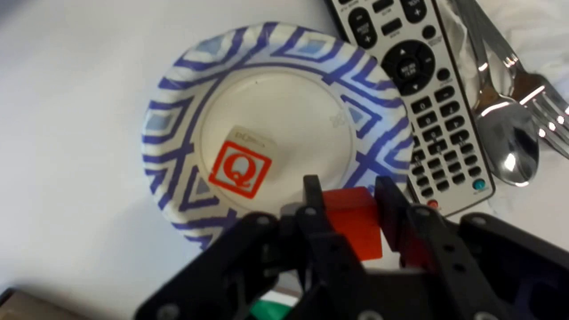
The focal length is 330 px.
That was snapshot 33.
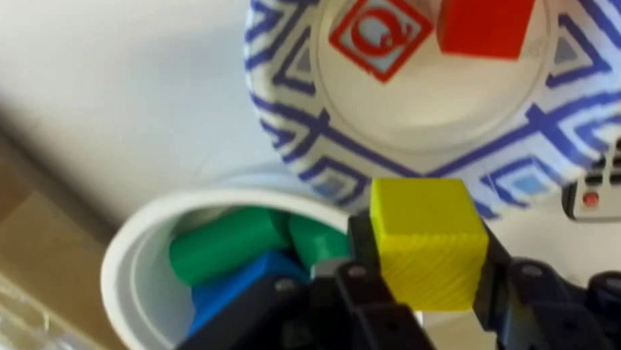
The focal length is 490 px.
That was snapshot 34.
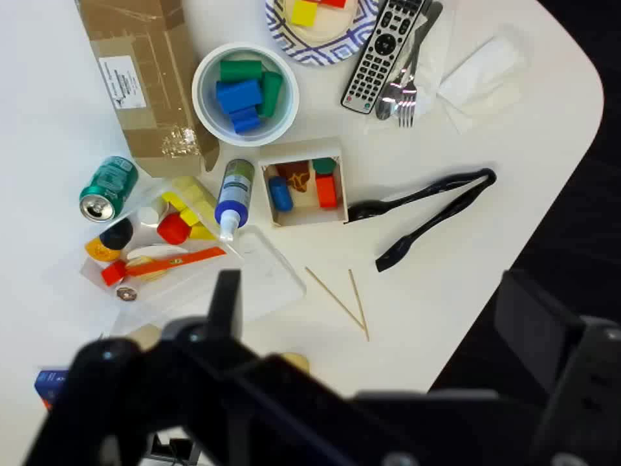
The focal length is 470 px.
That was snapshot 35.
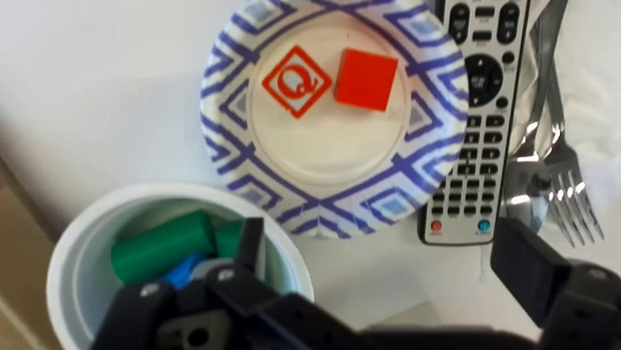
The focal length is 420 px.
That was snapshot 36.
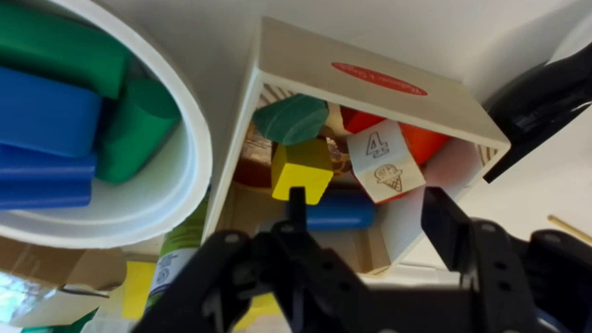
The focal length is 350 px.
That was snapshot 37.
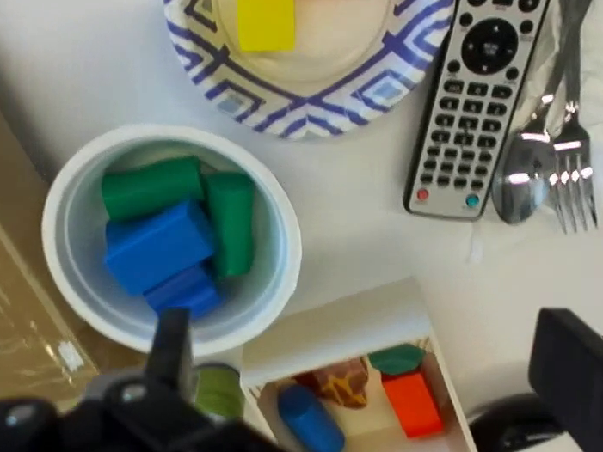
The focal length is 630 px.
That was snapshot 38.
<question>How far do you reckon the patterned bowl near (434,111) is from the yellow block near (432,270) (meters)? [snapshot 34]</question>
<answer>0.106 m</answer>
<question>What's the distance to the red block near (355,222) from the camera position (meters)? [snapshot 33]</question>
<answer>0.154 m</answer>
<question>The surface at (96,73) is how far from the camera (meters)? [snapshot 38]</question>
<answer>0.380 m</answer>
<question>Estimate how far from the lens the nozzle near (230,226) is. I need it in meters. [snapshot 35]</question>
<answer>0.672 m</answer>
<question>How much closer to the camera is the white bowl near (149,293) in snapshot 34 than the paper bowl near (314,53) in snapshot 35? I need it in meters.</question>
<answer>0.447 m</answer>
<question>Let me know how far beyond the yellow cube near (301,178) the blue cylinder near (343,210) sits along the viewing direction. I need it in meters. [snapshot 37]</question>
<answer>0.040 m</answer>
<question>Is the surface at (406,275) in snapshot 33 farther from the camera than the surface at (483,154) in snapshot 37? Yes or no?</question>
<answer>No</answer>
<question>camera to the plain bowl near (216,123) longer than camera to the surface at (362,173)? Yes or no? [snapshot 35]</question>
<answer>No</answer>
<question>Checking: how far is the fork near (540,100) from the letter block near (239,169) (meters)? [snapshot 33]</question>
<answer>0.186 m</answer>
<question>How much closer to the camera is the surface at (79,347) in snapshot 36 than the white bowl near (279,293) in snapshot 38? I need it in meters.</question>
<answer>0.130 m</answer>
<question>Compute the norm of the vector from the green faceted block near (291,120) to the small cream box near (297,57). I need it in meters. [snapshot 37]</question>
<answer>0.030 m</answer>
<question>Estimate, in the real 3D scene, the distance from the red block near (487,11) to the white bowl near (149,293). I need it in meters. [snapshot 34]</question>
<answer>0.195 m</answer>
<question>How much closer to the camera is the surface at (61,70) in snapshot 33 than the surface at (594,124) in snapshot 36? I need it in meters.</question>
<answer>0.082 m</answer>
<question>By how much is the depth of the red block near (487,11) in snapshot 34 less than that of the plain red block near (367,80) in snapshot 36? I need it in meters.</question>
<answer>0.061 m</answer>
